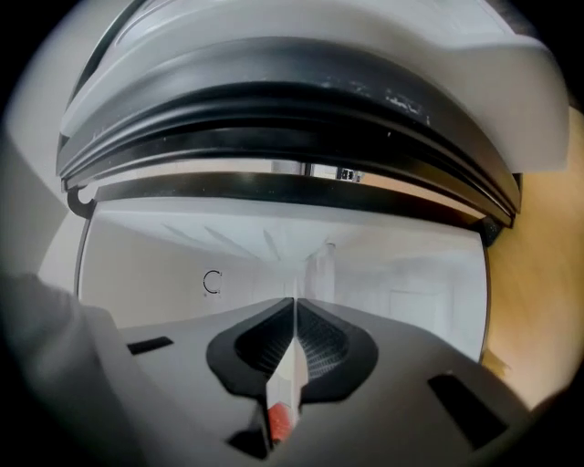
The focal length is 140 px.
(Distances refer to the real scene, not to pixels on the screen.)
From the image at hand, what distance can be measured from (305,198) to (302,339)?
0.110 metres

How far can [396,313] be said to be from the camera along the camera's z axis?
0.616ft

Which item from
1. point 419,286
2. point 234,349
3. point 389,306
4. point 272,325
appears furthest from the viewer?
point 389,306

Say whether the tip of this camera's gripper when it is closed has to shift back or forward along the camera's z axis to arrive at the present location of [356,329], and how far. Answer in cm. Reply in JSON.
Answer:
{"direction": "back", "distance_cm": 4.9}

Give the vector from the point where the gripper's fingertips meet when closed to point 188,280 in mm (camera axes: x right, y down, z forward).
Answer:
(-196, 39, 111)

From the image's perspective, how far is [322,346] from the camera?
2.86 inches

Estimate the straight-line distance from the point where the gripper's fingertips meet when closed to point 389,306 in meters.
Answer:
0.219

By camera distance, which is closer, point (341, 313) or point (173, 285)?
point (341, 313)

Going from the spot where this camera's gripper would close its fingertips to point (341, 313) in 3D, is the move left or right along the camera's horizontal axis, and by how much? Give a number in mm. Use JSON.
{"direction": "right", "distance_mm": 36}

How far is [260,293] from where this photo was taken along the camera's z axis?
0.241 m

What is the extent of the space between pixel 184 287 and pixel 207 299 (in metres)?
0.049

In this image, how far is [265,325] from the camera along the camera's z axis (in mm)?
70

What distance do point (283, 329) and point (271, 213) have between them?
0.083 meters

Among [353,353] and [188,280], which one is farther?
[188,280]

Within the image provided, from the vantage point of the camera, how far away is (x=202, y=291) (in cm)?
23.0

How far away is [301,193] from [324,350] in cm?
10.3

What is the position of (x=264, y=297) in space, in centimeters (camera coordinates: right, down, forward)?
(-5.7, 12.2, 23.9)

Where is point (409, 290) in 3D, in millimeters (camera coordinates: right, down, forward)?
(183, 93, 174)

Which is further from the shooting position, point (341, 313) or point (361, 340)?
point (341, 313)

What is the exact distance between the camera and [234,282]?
0.793ft

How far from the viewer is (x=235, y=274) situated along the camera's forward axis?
24.5 centimetres

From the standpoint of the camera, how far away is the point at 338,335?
0.060 meters

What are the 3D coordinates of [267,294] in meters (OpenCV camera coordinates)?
(-0.050, 0.116, 0.242)

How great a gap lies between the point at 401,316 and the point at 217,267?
1.133 feet

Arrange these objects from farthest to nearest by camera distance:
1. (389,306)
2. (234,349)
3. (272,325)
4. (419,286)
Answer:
(389,306) → (419,286) → (272,325) → (234,349)

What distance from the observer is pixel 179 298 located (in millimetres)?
193
